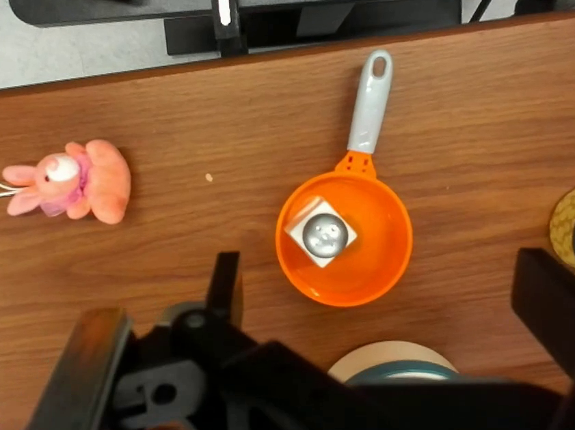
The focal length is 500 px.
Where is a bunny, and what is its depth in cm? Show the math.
Location: (78, 181)
Edges: (63, 211), (69, 143)
Size in the image = sqrt((69 - 63)^2 + (211 - 143)^2) = 68 px
True size: about 4.4 cm
Distance from the camera = focal length * true size / size in the image = 500 * 4.4 / 68 = 32.4 cm
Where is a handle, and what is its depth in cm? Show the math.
Location: (373, 91)
Edges: (361, 151), (381, 50)
Size in the image = sqrt((381 - 361)^2 + (151 - 50)^2) = 103 px
True size: about 6.3 cm
Distance from the camera = focal length * true size / size in the image = 500 * 6.3 / 103 = 30.6 cm
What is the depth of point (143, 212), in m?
0.350
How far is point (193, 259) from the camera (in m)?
0.357
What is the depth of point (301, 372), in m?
0.090
